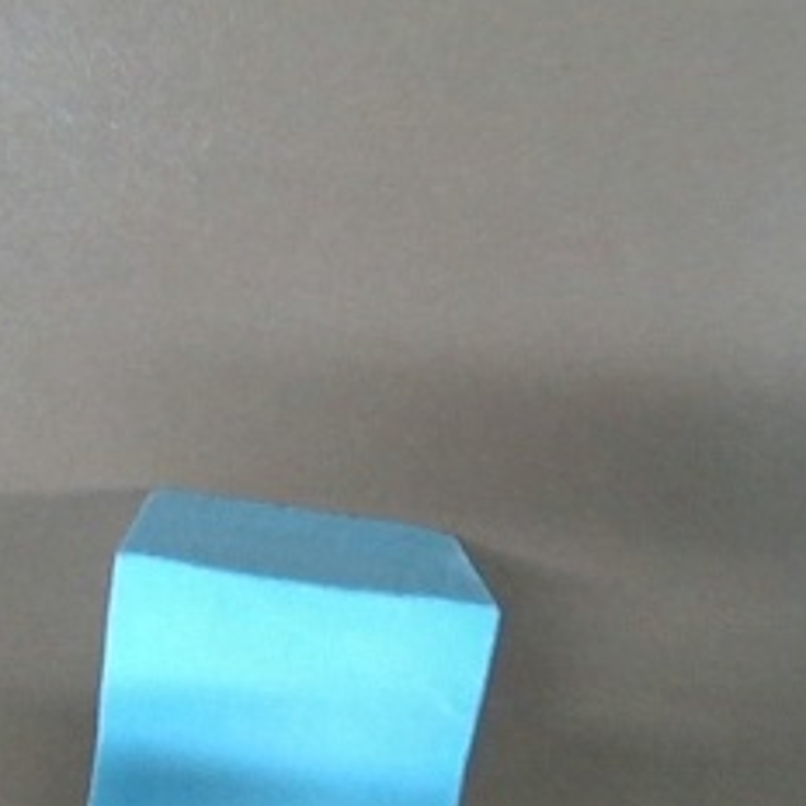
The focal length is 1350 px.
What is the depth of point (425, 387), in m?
0.262
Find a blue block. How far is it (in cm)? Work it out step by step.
Pixel: (297, 651)
Opposite edges: (101, 704), (465, 757)
Size in pixels = √((465 - 101)² + (757 - 704)²) = 368 px
Actual size ≈ 5.9 cm
Depth = focal length × actual size / size in pixels = 1350 × 5.9 / 368 = 21.6 cm
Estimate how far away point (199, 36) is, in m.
0.252
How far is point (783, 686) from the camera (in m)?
0.271
